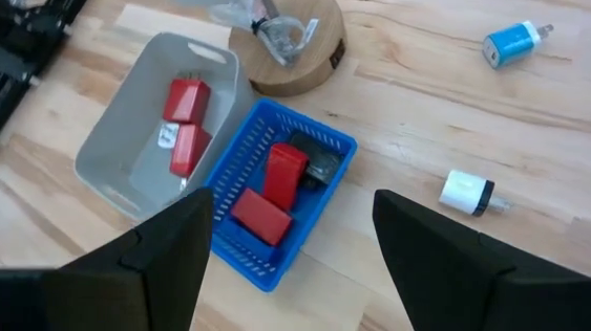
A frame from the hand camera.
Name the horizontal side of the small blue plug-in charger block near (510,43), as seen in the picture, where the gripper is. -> left
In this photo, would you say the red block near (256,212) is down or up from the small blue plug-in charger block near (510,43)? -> down
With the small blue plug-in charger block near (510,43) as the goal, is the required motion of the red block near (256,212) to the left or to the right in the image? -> right
